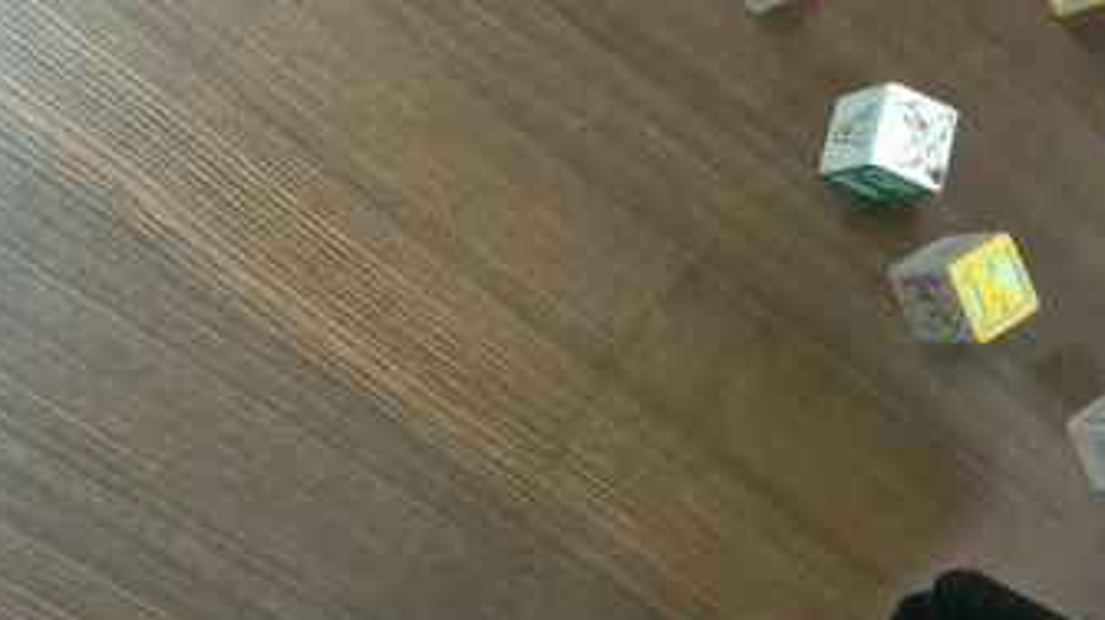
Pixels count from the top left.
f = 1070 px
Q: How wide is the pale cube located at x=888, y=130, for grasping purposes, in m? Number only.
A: 0.038
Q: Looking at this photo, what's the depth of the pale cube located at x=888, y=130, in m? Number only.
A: 0.358
